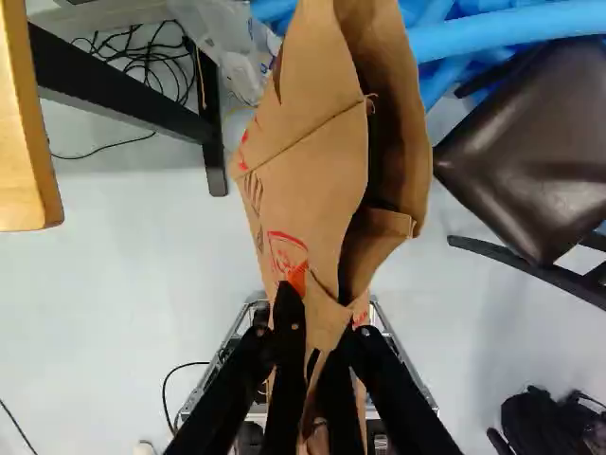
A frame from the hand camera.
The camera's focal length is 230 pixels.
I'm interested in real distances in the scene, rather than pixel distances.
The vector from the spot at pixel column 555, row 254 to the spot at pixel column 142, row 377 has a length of 1712 millimeters.
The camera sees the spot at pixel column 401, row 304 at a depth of 1029 millimeters.
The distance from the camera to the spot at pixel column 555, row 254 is 528 millimeters.
